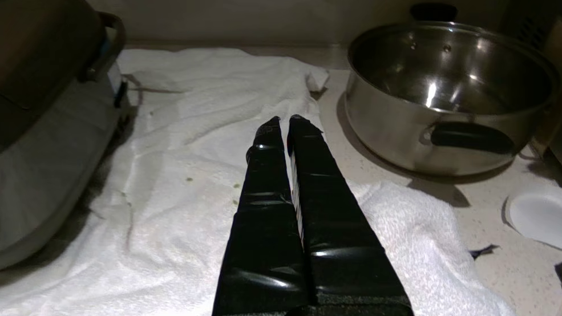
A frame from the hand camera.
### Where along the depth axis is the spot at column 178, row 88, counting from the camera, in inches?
~23.3in

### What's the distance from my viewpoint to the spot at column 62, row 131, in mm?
~351mm

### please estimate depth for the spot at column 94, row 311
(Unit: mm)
~329mm

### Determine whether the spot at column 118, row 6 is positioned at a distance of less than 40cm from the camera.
no

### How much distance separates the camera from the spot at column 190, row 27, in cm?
~69.5cm

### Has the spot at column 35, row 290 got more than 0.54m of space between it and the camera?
no

